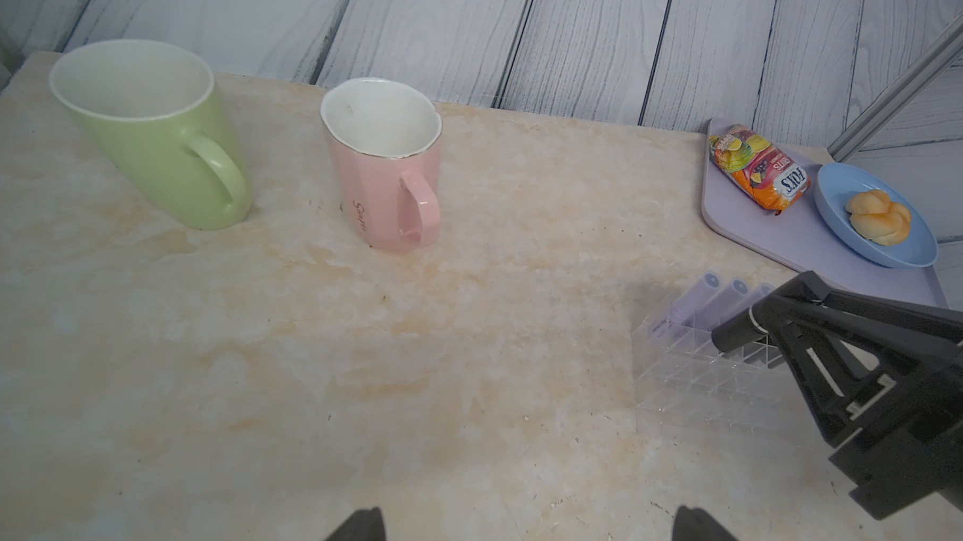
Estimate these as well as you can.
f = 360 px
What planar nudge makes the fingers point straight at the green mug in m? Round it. 0.26 meters to the left; 0.11 meters up
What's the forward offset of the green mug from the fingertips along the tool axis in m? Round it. 0.22 meters
